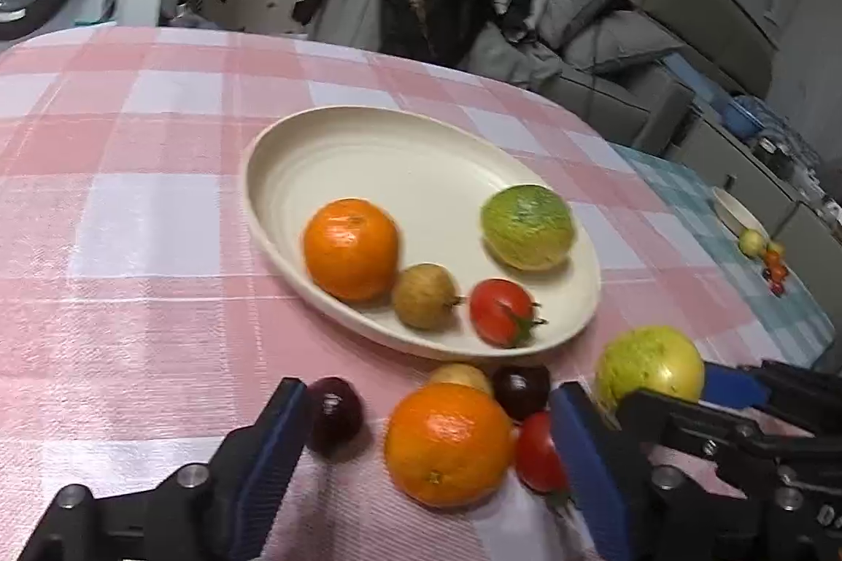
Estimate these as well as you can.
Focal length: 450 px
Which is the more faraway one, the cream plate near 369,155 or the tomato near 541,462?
cream plate
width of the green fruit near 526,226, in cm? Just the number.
5.8
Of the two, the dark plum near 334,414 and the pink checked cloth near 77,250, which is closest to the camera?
dark plum
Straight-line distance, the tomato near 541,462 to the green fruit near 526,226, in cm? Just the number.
13.3
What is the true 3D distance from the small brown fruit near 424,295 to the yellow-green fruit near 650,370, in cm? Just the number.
10.9
